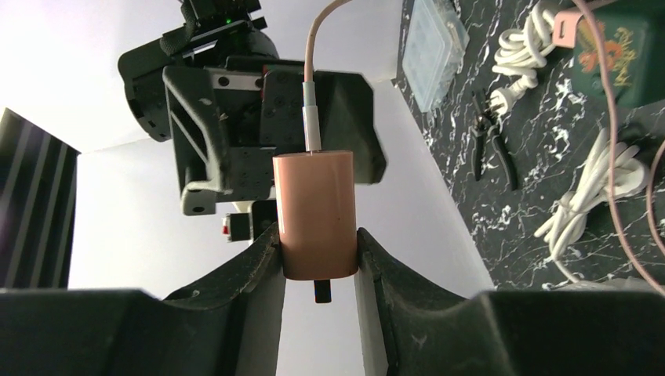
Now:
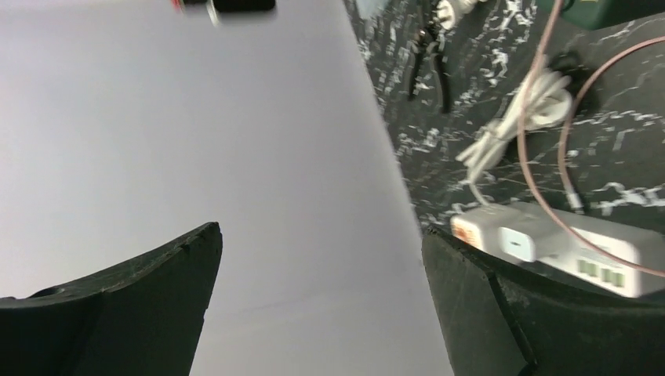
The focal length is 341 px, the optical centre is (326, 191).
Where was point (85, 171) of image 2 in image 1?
[186, 261]
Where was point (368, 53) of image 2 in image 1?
[432, 140]
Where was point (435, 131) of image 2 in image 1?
[507, 209]
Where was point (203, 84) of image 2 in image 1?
hidden
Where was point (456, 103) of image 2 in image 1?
[525, 179]
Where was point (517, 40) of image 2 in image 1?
[575, 117]
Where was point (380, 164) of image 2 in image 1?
[456, 244]
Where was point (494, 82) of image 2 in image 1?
[560, 157]
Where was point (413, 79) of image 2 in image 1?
[479, 160]
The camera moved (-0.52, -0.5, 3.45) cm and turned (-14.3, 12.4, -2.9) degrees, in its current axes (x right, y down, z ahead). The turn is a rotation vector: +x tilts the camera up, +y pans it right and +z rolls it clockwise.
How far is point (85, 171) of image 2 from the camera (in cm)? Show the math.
Match in image 1: (186, 261)
Lens distortion: small
Without the rotation = (186, 261) rotated by (14.3, -12.4, 2.9) degrees = (92, 168)
Shift in x = 92 - 85 = 7 px, too small to triangulate
Depth by eye: about 71.5 cm
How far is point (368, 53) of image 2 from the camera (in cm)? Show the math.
Match in image 1: (432, 140)
Lens distortion: small
Without the rotation = (432, 140) rotated by (14.3, -12.4, 2.9) degrees = (364, 56)
Shift in x = 364 - 368 = -4 px, too small to triangulate
Depth by eye: about 77.5 cm
